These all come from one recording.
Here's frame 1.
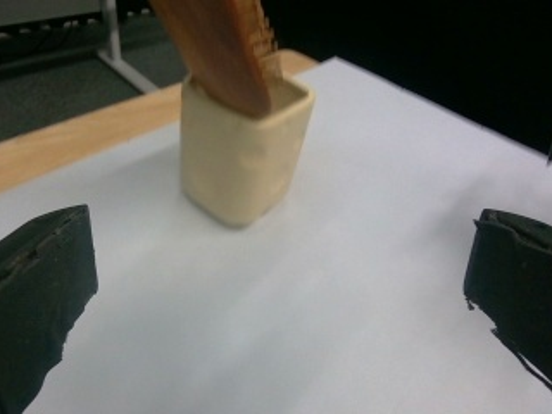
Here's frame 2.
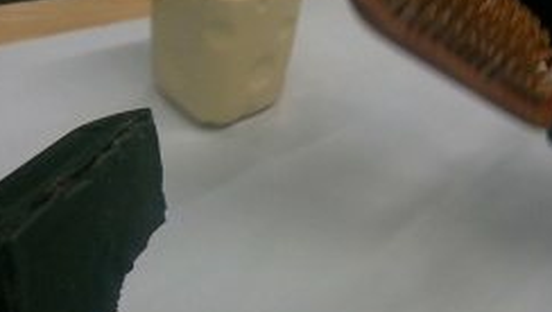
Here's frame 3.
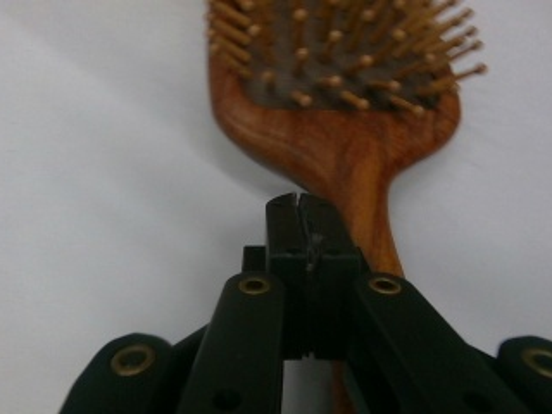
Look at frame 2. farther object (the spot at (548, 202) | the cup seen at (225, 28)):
the spot at (548, 202)
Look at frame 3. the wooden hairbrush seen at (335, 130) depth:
10.0 cm
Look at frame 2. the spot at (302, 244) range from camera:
31.1 cm
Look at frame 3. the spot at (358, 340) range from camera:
6.8 cm
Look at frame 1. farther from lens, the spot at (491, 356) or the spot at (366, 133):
the spot at (366, 133)
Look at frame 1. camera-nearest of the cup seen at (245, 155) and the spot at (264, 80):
the spot at (264, 80)
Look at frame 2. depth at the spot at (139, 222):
9.0 cm
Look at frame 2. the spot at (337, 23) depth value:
52.8 cm
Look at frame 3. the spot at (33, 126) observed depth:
11.4 cm
